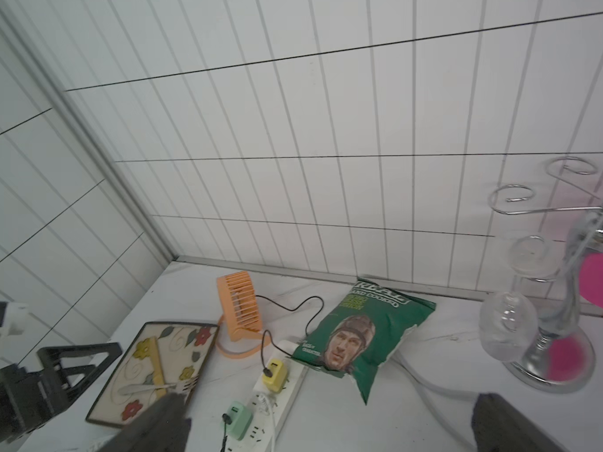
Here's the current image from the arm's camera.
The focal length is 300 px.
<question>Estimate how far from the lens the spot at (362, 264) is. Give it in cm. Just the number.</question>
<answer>69.6</answer>
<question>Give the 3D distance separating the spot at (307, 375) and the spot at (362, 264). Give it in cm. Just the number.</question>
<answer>26.0</answer>
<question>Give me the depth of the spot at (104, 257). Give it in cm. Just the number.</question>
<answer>82.9</answer>
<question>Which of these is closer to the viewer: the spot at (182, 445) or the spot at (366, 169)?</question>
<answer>spot at (182, 445)</answer>
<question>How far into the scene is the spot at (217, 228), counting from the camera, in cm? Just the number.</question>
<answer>83.2</answer>
